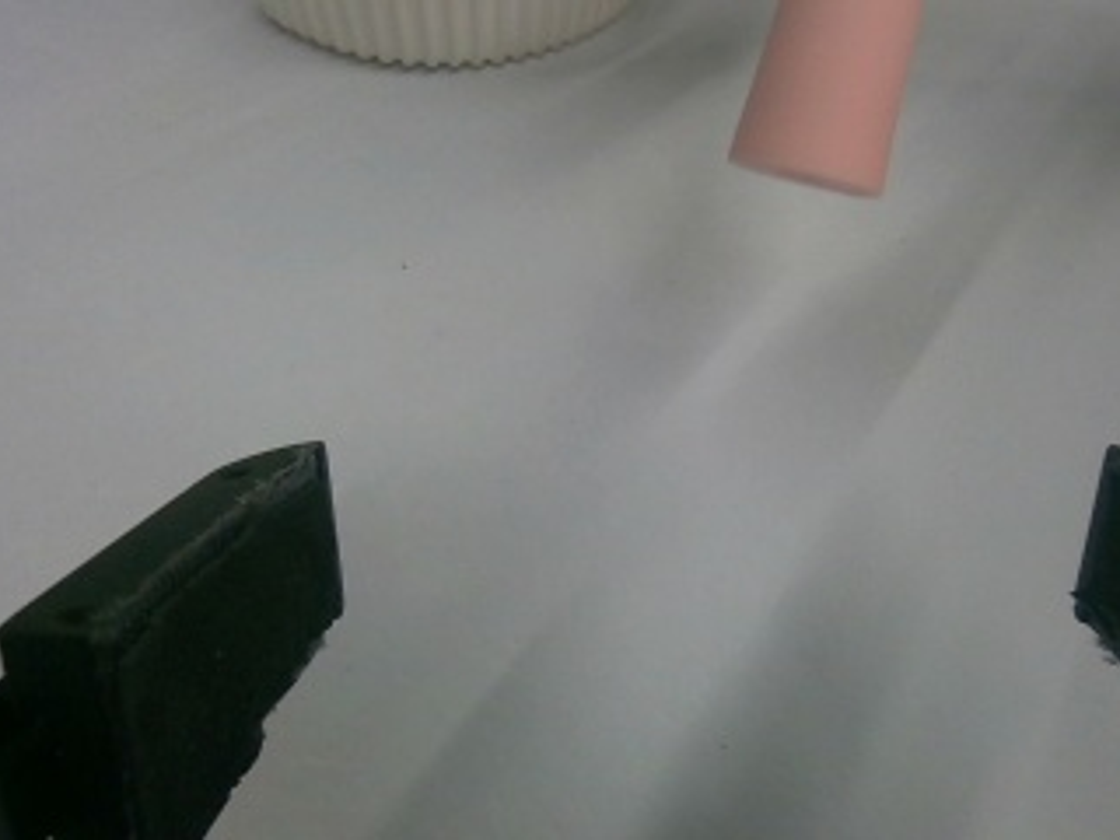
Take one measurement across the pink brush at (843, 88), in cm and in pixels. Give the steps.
Physical span ≈ 2.8 cm
Edge pixels: (756, 70), (900, 101)
Span in pixels = √((900 - 756)² + (101 - 70)²) = 147 px
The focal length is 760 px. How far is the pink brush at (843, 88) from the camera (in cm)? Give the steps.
Distance from the camera = focal length × physical span / span in pixels = 760 × 2.8 / 147 = 14.5 cm
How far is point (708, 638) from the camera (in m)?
0.141
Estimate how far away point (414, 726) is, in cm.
12.5
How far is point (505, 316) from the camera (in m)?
0.183
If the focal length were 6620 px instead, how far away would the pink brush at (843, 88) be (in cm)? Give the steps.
Distance from the camera = focal length × physical span / span in pixels = 6620 × 2.8 / 147 = 126.1 cm
